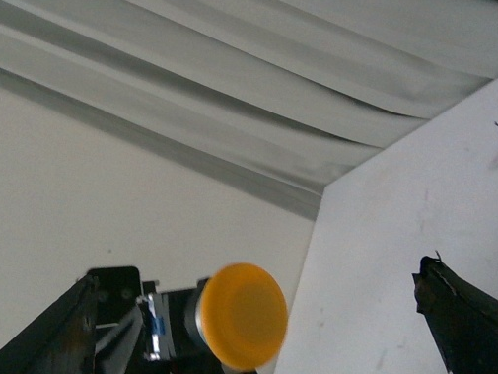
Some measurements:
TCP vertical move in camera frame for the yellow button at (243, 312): Down.
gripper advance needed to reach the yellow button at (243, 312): 1 cm.
